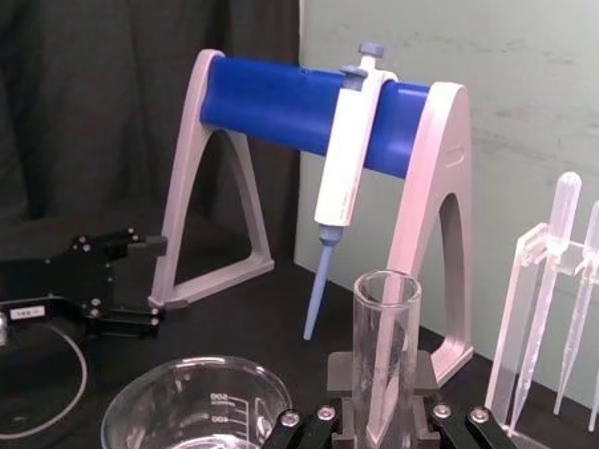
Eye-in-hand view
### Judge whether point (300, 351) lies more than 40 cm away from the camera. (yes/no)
yes

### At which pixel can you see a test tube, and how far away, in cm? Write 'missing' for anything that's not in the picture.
(384, 340), 13.3 cm

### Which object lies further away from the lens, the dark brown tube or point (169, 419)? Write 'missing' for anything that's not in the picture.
missing

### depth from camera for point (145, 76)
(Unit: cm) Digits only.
86.6

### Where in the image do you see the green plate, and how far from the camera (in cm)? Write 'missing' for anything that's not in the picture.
missing

